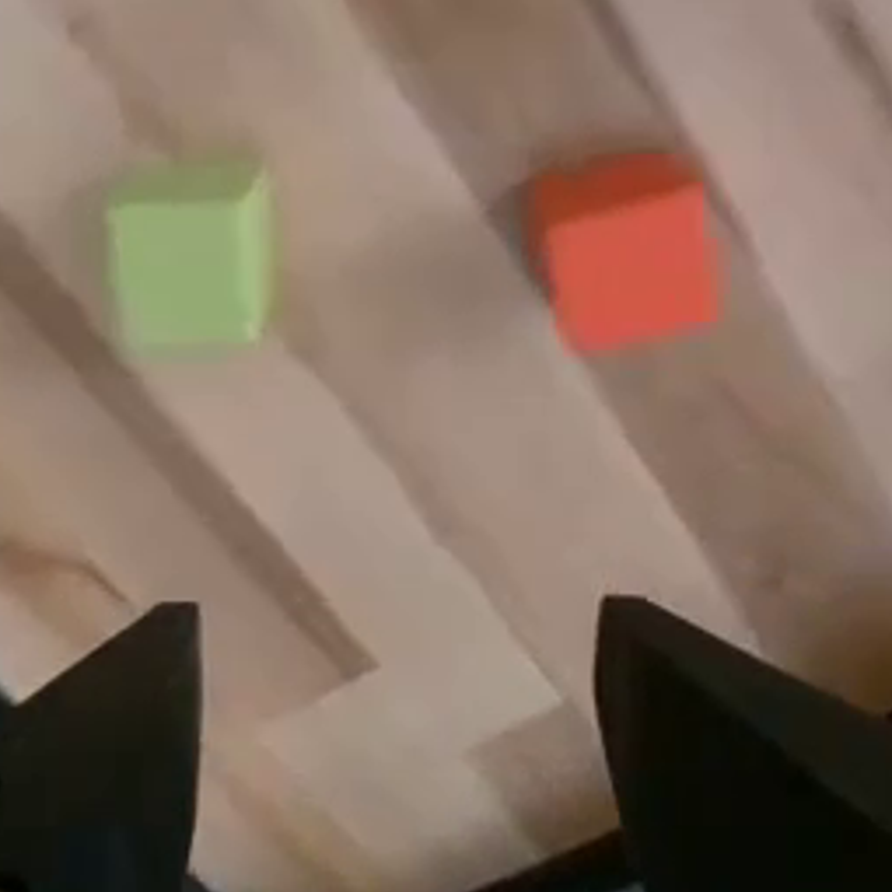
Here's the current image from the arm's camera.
If a spotlight sweeping sideways lit the red-orange cube at <624, 250> first and then the yellow-green cube at <197, 253>, which way was it moving, left or right? Return JSON. -> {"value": "left"}
Looking from the camera, where would a wedge on the yellow-green cube at <197, 253> stop it from drifting sideways into the red-orange cube at <624, 250>, left or right? Return JSON. -> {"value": "right"}
